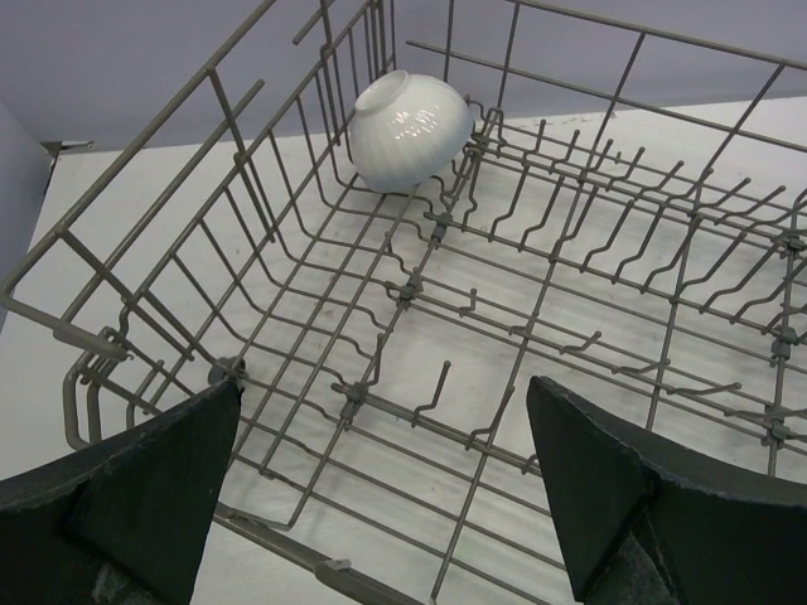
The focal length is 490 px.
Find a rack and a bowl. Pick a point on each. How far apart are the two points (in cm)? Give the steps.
Rack: at (435, 227), depth ~ 46.8 cm
Bowl: at (410, 127), depth ~ 41.3 cm
Difference in the image plane ~ 7.9 cm
Depth difference = 46.8 - 41.3 = 5.5 cm
Total distance = sqrt(difference in the image plane**2 + depth difference**2) = sqrt(7.9**2 + 5.5**2) = 9.6 cm
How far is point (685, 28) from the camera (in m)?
0.525
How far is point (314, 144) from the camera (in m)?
0.566
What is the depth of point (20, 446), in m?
0.402
